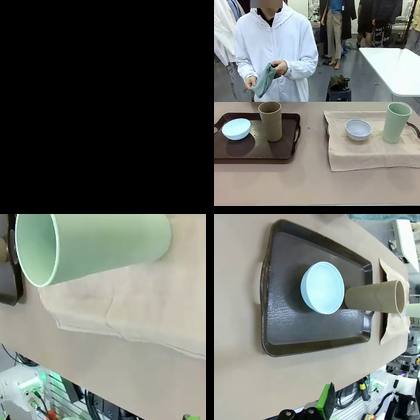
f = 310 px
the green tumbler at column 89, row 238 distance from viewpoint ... 26 cm
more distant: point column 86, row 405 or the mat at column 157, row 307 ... point column 86, row 405
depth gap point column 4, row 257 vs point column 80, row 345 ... 18 cm
